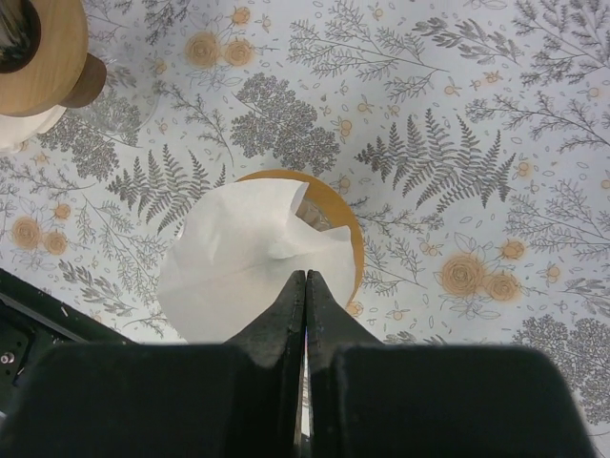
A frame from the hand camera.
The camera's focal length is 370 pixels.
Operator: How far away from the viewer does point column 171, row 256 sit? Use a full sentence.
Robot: The camera is separated from point column 171, row 256 by 191 millimetres.
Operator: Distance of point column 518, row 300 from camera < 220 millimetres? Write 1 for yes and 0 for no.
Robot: 0
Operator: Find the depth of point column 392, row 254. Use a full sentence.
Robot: In this image, the depth of point column 392, row 254 is roughly 391 millimetres.
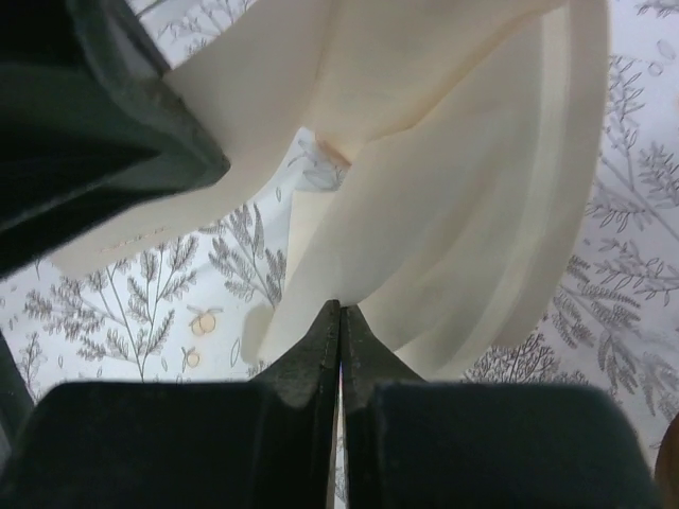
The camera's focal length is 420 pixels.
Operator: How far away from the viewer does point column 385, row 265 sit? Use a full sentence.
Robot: The camera is separated from point column 385, row 265 by 142 millimetres.
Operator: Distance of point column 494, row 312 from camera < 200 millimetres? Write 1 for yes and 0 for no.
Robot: 1
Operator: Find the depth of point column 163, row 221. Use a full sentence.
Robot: In this image, the depth of point column 163, row 221 is roughly 161 millimetres.
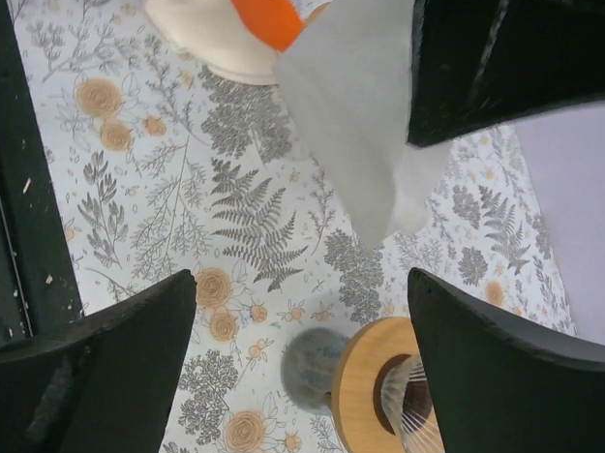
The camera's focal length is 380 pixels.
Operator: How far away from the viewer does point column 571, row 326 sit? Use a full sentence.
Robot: The camera is separated from point column 571, row 326 by 645 millimetres.
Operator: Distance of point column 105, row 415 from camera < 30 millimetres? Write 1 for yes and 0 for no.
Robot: 0
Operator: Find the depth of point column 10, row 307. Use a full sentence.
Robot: In this image, the depth of point column 10, row 307 is roughly 308 millimetres.
